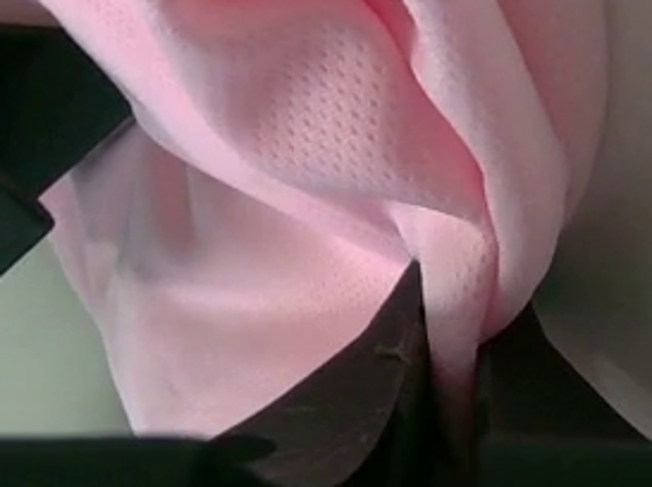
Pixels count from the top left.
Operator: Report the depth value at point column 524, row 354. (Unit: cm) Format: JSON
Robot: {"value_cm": 10.0}
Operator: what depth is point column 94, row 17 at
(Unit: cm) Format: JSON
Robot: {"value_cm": 14.2}
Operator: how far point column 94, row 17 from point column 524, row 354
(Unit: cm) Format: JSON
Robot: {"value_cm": 8.2}
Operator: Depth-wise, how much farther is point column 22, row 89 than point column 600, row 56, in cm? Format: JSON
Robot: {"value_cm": 13.5}
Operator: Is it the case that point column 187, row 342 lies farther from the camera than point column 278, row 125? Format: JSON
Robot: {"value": true}
